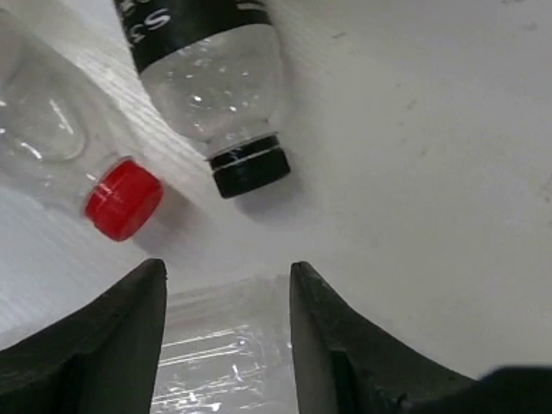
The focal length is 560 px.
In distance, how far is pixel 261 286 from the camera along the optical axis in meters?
0.256

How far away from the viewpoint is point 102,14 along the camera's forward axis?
26.3cm

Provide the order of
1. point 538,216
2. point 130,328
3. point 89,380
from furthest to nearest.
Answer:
1. point 538,216
2. point 130,328
3. point 89,380

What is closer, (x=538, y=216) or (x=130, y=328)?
(x=130, y=328)

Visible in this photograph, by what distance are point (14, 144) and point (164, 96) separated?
0.063m

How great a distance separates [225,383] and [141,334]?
0.150 m

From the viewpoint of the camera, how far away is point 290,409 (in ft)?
0.831

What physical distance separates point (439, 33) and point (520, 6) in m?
0.039

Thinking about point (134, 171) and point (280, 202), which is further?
point (280, 202)

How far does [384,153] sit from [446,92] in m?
0.040

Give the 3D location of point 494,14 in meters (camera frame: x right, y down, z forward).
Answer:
(0.101, -0.089, 0.259)

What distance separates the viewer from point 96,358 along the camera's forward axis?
83 mm

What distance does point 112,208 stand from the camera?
216 millimetres

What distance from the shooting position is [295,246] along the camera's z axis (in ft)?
0.842

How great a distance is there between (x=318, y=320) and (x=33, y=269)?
0.660ft

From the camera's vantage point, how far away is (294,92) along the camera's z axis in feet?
0.853

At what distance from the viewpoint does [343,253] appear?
0.256m

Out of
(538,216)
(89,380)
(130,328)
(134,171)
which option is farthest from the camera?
(538,216)

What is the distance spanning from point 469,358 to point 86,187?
182mm

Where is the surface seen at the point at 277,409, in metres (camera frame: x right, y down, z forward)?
(0.000, 0.092, 0.253)

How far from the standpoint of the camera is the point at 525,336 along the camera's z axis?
252 millimetres

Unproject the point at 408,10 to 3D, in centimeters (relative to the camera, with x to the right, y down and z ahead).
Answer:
(6.1, -9.1, 26.0)
